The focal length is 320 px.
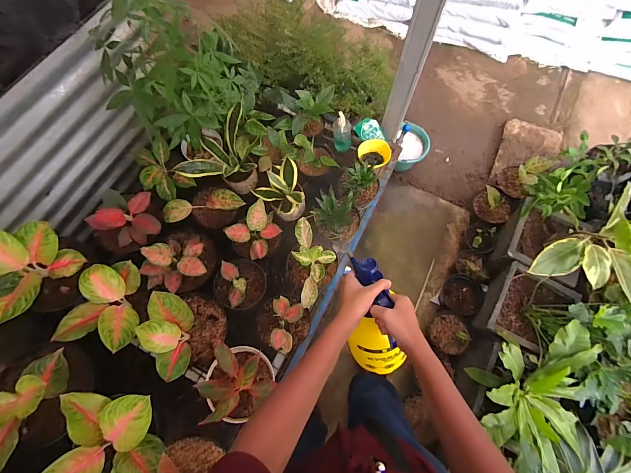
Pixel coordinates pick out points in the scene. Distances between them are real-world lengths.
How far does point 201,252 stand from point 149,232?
0.631 ft

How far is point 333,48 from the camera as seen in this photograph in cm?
160.8

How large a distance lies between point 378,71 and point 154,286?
4.406ft

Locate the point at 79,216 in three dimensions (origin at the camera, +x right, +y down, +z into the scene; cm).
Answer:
(-93.5, -7.9, 127.9)

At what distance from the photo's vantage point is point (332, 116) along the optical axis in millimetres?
1375

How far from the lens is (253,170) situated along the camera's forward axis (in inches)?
50.94

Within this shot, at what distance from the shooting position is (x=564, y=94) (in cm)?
199.3

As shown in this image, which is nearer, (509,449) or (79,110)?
(509,449)

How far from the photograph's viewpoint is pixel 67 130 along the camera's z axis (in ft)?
3.683

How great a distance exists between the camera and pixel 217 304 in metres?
1.112

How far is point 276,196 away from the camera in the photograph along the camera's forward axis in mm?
1176

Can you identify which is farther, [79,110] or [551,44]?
[551,44]

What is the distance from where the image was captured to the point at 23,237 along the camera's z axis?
97.1 centimetres

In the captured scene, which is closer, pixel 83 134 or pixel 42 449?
pixel 42 449

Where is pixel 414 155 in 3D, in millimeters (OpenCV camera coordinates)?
(524, -429, 1714)

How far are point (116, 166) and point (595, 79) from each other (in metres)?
2.759

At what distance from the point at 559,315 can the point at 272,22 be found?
178.2 centimetres

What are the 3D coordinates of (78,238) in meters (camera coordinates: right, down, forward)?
(-0.964, 0.008, 1.312)

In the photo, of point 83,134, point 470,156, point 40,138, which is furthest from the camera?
point 470,156

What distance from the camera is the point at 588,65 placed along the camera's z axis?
2088 millimetres

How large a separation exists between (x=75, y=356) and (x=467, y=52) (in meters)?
2.653

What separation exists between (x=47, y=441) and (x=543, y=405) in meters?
1.522

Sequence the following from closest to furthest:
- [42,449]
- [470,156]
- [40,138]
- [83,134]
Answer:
[42,449] < [40,138] < [83,134] < [470,156]
